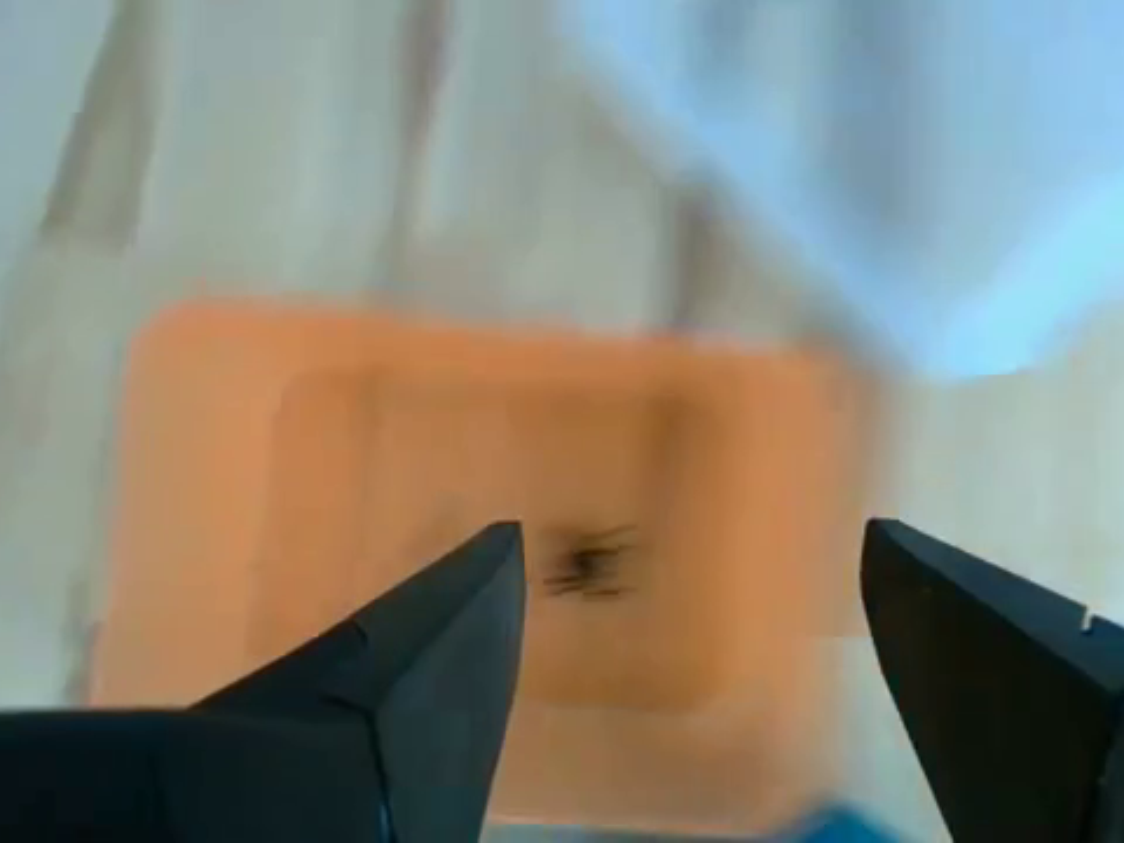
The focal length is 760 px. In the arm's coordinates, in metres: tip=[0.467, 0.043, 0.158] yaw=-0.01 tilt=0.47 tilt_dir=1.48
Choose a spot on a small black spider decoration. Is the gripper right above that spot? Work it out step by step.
Small black spider decoration: pixel (595, 551)
Going straight down, the gripper lands at: (644, 523)
Error right in the image ≈ -0.017 m
Error up in the image ≈ -0.009 m
Image right, in the arm's axes = (cos(yaw), sin(yaw)) = (cos(-0.01), sin(-0.01)) = (1.000, -0.010)
Image up, in the arm's axes = (-sin(yaw), cos(yaw)) = (0.010, 1.000)
Move = error right · image right + error up · image up = -0.017 · (1.000, -0.010) + (-0.009) · (0.010, 1.000) = (-0.017, -0.009) m
Target = tip + move = (0.467, 0.043) + (-0.017, -0.009) = (0.450, 0.034) m
Distance to move = √((-0.017)² + (-0.009)²) = 0.019 m
Lined up (within 0.02 m)? 0.019 < 0.02, so yes
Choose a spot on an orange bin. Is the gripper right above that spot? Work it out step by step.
Orange bin: pixel (340, 434)
Going straight down, the gripper lands at: (644, 523)
Error right in the image ≈ -0.106 m
Error up in the image ≈ 0.031 m
Image right, in the arm's axes = (cos(yaw), sin(yaw)) = (cos(-0.01), sin(-0.01)) = (1.000, -0.010)
Image up, in the arm's axes = (-sin(yaw), cos(yaw)) = (0.010, 1.000)
Move = error right · image right + error up · image up = -0.106 · (1.000, -0.010) + 0.031 · (0.010, 1.000) = (-0.106, 0.032) m
Target = tip + move = (0.467, 0.043) + (-0.106, 0.032) = (0.361, 0.075) m
Distance to move = √((-0.106)² + 0.032²) = 0.111 m
Lined up (within 0.02 m)? 0.111 ≥ 0.02, so no
